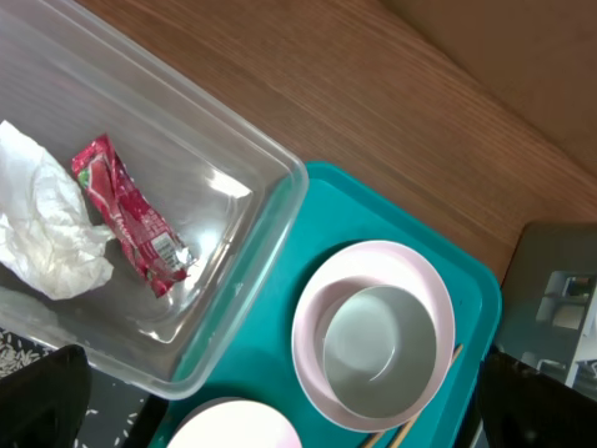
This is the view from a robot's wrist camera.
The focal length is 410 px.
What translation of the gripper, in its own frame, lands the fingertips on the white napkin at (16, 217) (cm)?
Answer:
Left: 19.0 cm, then down: 4.9 cm, then forward: 18.6 cm.
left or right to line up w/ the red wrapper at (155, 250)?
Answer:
Left.
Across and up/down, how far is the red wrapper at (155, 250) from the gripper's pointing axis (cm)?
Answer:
Left: 10.9 cm, then down: 9.6 cm.
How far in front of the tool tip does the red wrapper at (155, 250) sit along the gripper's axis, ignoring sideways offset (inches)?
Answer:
8.8 in.
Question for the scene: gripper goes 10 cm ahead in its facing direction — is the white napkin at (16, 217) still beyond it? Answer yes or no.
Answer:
Yes.
